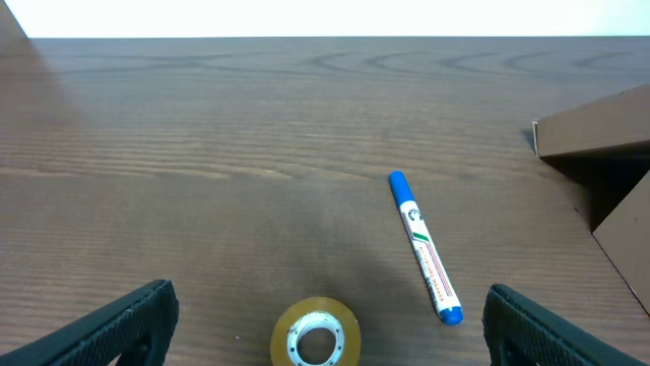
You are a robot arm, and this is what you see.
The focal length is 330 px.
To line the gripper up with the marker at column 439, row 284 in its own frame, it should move 3.1 in right and 3.7 in down.
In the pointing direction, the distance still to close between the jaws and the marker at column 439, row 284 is 4.2 in.
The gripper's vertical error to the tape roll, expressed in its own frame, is 3.9 in down.
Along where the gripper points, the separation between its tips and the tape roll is 3.4 in.
